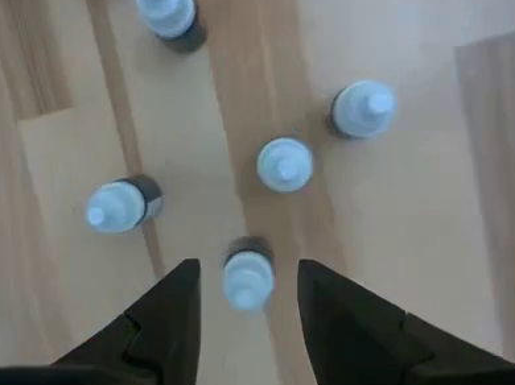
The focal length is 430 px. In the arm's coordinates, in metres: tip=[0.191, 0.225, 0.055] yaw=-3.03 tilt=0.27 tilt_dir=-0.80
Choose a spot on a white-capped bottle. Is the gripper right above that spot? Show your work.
White-capped bottle: pixel (363, 106)
Spot straight below the gripper: (262, 222)
Error right in the picture ≈ 0.030 m
Error up in the picture ≈ 0.044 m
Picture right, in the arm's axes = (cos(yaw), sin(yaw)) = (cos(-3.03), sin(-3.03)) = (-0.994, -0.111)
Picture up, in the arm's axes = (-sin(yaw), cos(yaw)) = (0.111, -0.994)
Move = error right × picture right + error up × picture up = 0.030 × (-0.994, -0.111) + 0.044 × (0.111, -0.994) = (-0.025, -0.047) m
Goal = tip + move = (0.191, 0.225) + (-0.025, -0.047) = (0.166, 0.178) m
Length of the move = √((-0.025)² + (-0.047)²) = 0.053 m
Lined up (within 0.02 m)? 0.053 ≥ 0.02, so no
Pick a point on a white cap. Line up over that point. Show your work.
White cap: pixel (284, 158)
Spot straight below the gripper: (262, 222)
Error right in the picture ≈ 0.008 m
Error up in the picture ≈ 0.028 m
Picture right, in the arm's axes = (cos(yaw), sin(yaw)) = (cos(-3.03), sin(-3.03)) = (-0.994, -0.111)
Picture up, in the arm's axes = (-sin(yaw), cos(yaw)) = (0.111, -0.994)
Move = error right × picture right + error up × picture up = 0.008 × (-0.994, -0.111) + 0.028 × (0.111, -0.994) = (-0.005, -0.029) m
Goal = tip + move = (0.191, 0.225) + (-0.005, -0.029) = (0.186, 0.196) m
Length of the move = √((-0.005)² + (-0.029)²) = 0.029 m
Already lined up (within 0.02 m)? 0.029 ≥ 0.02, so no
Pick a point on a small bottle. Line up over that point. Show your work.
Small bottle: pixel (168, 7)
Spot straight below the gripper: (262, 222)
Error right in the picture ≈ -0.028 m
Error up in the picture ≈ 0.074 m
Picture right, in the arm's axes = (cos(yaw), sin(yaw)) = (cos(-3.03), sin(-3.03)) = (-0.994, -0.111)
Picture up, in the arm's axes = (-sin(yaw), cos(yaw)) = (0.111, -0.994)
Move = error right × picture right + error up × picture up = -0.028 × (-0.994, -0.111) + 0.074 × (0.111, -0.994) = (0.036, -0.070) m
Goal = tip + move = (0.191, 0.225) + (0.036, -0.070) = (0.227, 0.155) m
Length of the move = √(0.036² + (-0.070)²) = 0.079 m
Already lined up (within 0.02 m)? 0.079 ≥ 0.02, so no
